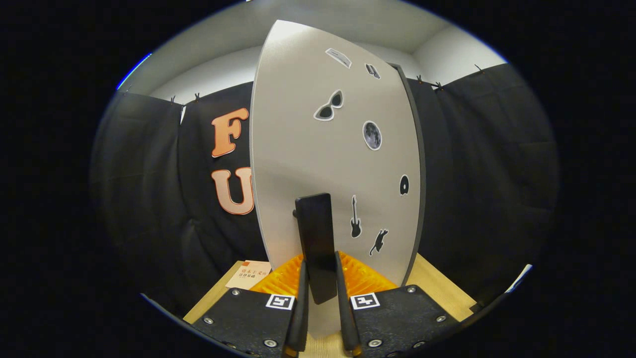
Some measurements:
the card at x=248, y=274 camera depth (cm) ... 52.6
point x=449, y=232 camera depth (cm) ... 77.9
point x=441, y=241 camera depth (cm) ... 80.8
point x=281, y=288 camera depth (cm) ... 8.5
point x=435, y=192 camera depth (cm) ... 78.7
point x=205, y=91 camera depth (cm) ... 81.1
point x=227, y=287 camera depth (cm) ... 42.1
